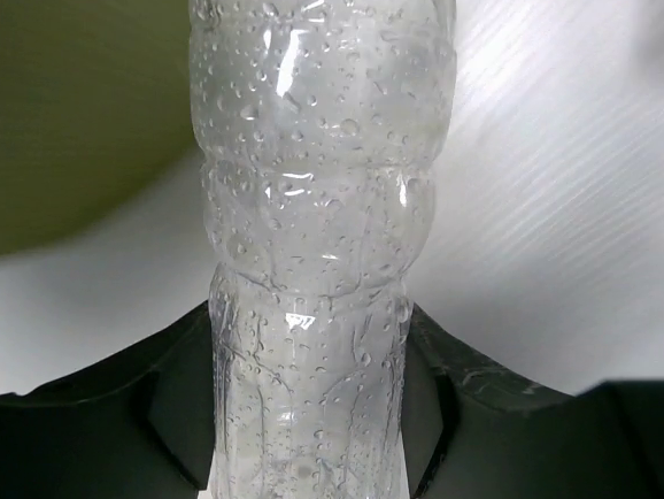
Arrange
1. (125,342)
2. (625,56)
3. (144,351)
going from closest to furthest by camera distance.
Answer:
1. (144,351)
2. (625,56)
3. (125,342)

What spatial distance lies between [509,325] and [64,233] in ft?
0.764

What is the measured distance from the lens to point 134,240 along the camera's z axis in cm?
25.6

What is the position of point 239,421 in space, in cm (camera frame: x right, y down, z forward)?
(-2.5, 4.6, 12.0)

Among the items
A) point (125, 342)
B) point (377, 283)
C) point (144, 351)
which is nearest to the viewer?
point (144, 351)

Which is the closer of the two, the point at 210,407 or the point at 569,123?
the point at 210,407

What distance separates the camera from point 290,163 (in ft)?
0.349

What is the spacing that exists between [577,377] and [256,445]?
155mm

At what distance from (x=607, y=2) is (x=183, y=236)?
222mm

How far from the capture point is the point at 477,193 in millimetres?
203

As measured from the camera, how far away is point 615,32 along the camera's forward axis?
7.09 inches

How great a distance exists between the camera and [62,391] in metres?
0.071

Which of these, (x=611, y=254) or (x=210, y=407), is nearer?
(x=210, y=407)

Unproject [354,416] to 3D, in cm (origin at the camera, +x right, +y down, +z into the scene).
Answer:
(0.6, 4.5, 12.1)

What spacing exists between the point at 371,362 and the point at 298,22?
85mm

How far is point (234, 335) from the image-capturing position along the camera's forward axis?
12.0 cm

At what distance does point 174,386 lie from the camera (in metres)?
0.094

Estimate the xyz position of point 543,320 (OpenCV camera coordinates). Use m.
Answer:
(0.096, 0.032, 0.203)

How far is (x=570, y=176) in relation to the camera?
192 mm

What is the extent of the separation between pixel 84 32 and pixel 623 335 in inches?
9.30

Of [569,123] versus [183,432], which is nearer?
[183,432]

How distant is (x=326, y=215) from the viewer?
109 mm
